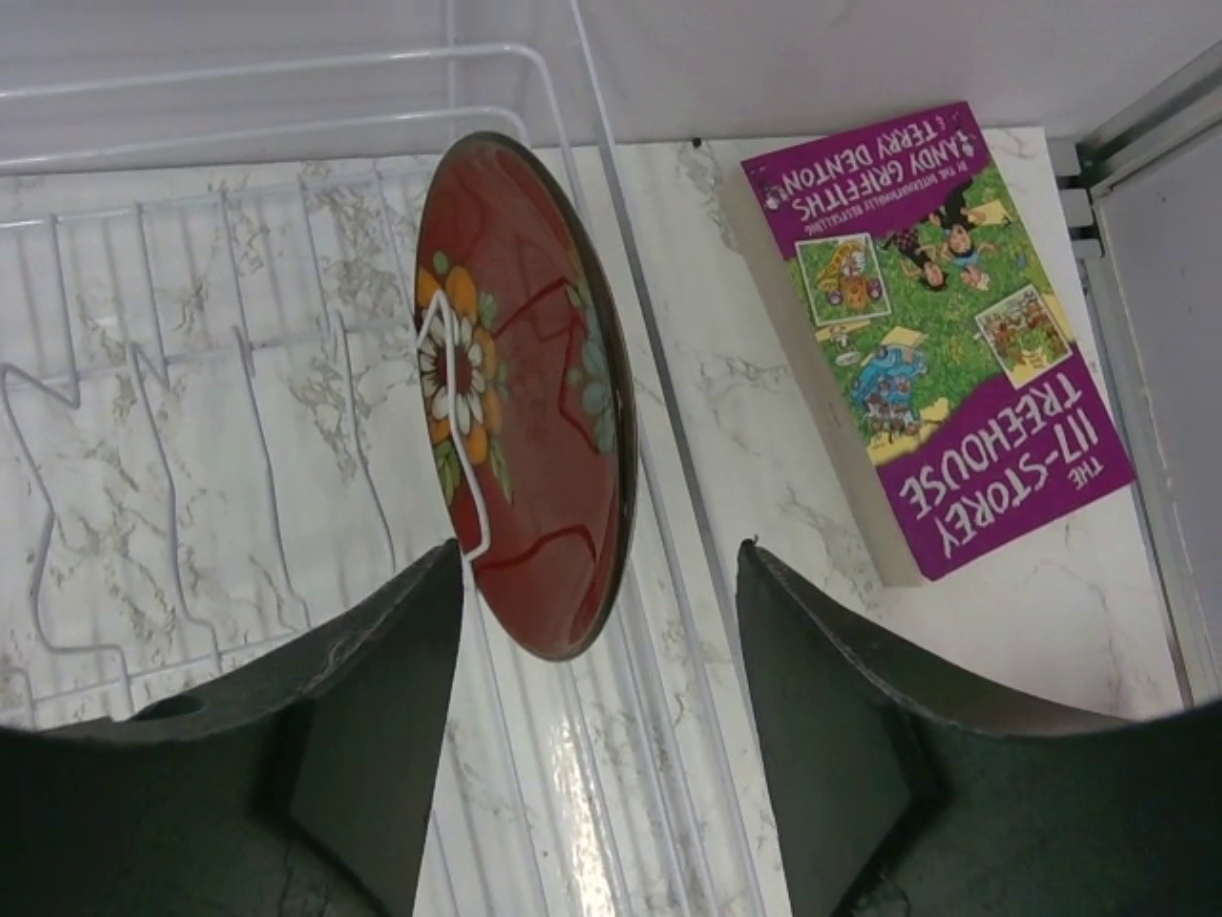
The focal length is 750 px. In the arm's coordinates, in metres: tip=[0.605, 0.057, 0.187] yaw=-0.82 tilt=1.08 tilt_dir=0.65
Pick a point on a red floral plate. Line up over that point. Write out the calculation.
Red floral plate: at (545, 415)
Going straight down, the gripper lands at: (560, 578)
Gap right in the picture ≈ -0.005 m
Gap up in the picture ≈ 0.044 m
Picture right, in the arm's axes = (cos(yaw), sin(yaw)) = (cos(-0.82), sin(-0.82)) = (0.682, -0.731)
Picture up, in the arm's axes = (-sin(yaw), cos(yaw)) = (0.731, 0.682)
Move = gap right × picture right + gap up × picture up = -0.005 × (0.682, -0.731) + 0.044 × (0.731, 0.682) = (0.029, 0.034) m
Goal = tip + move = (0.605, 0.057) + (0.029, 0.034) = (0.634, 0.091) m
Length of the move = √(0.029² + 0.034²) = 0.045 m
Lined up to begin with (within 0.02 m)? 0.045 ≥ 0.02, so no
